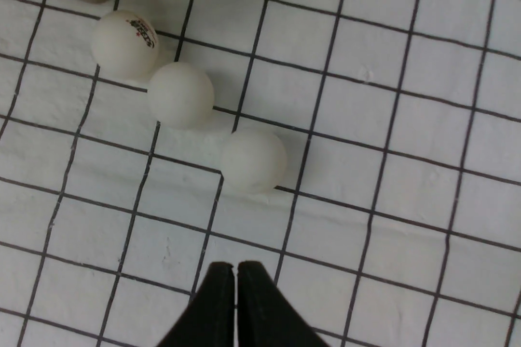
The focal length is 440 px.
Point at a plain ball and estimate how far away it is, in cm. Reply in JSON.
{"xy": [253, 155], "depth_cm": 25.6}
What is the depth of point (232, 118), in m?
0.287
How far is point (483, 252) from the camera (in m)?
0.273
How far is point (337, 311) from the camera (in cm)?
27.0
